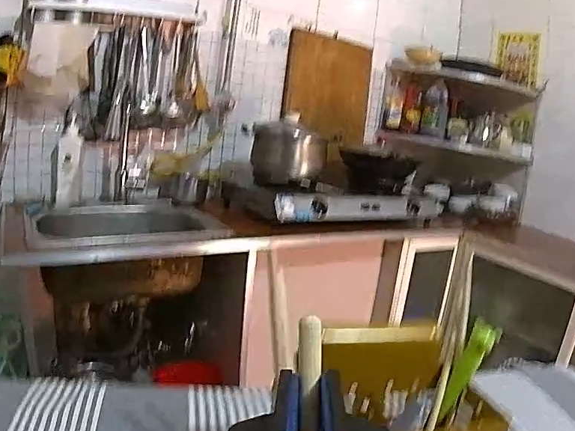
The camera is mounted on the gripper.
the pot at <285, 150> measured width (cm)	24
